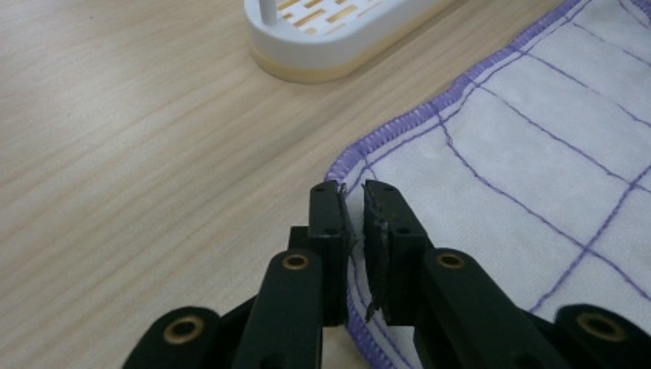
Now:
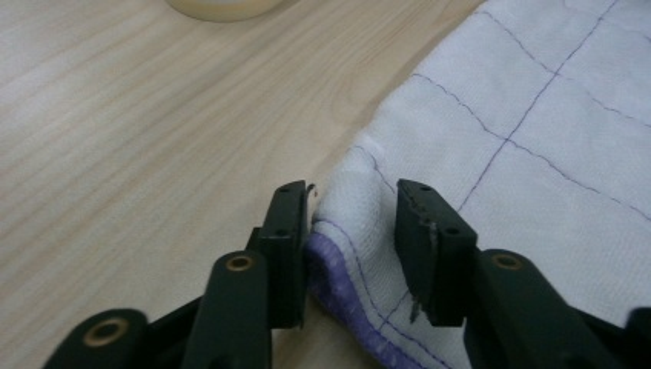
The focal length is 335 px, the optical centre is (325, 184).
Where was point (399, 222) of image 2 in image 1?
on the gripper
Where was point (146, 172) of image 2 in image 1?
[233, 225]
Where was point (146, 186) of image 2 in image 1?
[232, 238]
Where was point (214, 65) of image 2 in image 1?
[296, 125]
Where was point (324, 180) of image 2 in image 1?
hidden
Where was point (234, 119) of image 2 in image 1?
[312, 179]
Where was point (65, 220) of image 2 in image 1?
[162, 263]
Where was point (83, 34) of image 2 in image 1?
[184, 89]
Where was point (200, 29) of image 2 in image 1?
[284, 90]
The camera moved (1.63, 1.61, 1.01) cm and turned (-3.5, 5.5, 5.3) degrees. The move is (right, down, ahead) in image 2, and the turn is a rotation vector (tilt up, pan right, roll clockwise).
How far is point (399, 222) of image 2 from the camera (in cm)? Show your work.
In image 1: it moves with the camera, so can't triangulate
Depth: about 9.3 cm
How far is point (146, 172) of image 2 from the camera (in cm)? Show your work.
In image 1: (233, 225)
Lens distortion: small
With the camera's turn undone = (233, 225) rotated by (3.5, -5.5, -5.3) degrees = (202, 215)
Shift in x = 202 - 146 = 56 px
Pixels from centre = 202 - 325 = -123 px
Depth = (focal length * move right - pixels from centre * move ahead) / shift = (335 * 1.63 - (-123) * 1.01) / 56 = (546.05 - (-124.23)) / 56 = 670.28 / 56 = 12.0 cm
